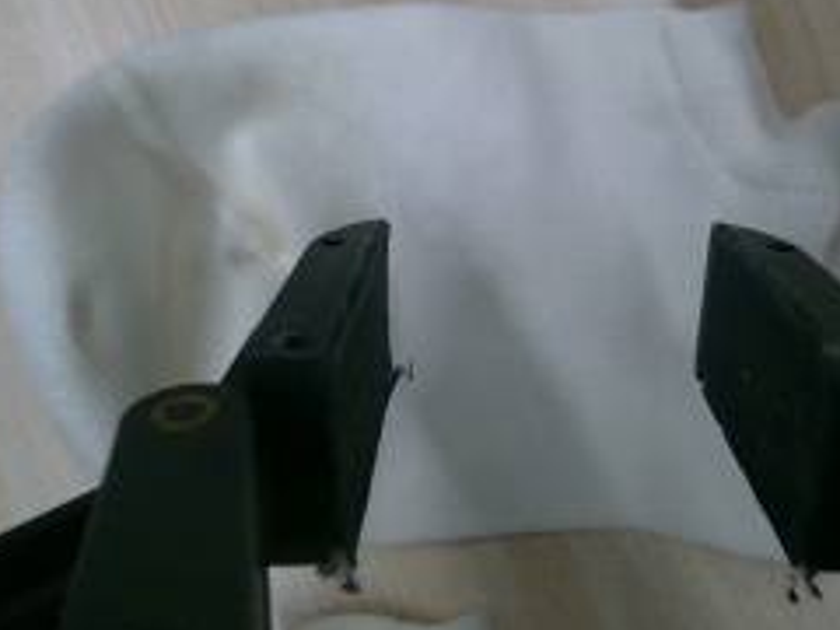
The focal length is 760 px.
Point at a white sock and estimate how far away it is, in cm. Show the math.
Location: (519, 313)
Edges: (515, 529), (530, 15)
Span in pixels = √((530 - 515)² + (529 - 15)²) = 514 px
Real span ≈ 8.5 cm
Depth = focal length × real span / span in pixels = 760 × 8.5 / 514 = 12.6 cm
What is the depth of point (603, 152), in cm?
12.7
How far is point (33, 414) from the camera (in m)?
0.122
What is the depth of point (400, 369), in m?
0.123
